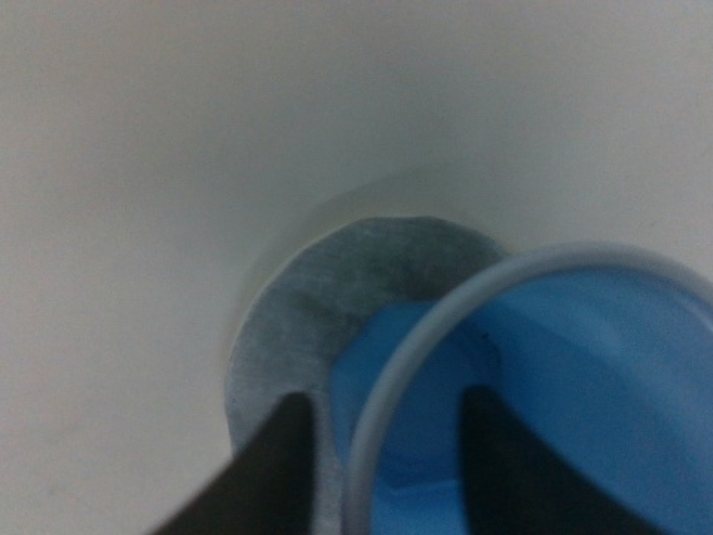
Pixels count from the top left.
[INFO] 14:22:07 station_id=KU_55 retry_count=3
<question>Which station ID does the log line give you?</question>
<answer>The station ID is KU_55.</answer>
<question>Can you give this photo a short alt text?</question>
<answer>A blue cup with a pale rim seen from above, over a grey round disc on a whitish surface.</answer>
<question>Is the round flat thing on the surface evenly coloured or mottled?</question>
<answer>It looks mottled, with lighter and darker patches.</answer>
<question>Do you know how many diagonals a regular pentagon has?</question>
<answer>A regular pentagon has five diagonals.</answer>
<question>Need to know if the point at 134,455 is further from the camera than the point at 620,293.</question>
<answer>no</answer>
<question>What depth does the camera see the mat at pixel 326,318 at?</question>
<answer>0.168 meters</answer>
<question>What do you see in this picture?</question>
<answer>I see a blue, cup-like container with a pale rim above a grey disc on a whitish surface, with two blurry dark gripper fingers at the bottom edge.</answer>
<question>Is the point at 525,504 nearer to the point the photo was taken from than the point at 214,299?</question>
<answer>yes</answer>
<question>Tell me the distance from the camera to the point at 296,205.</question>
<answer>0.167 meters</answer>
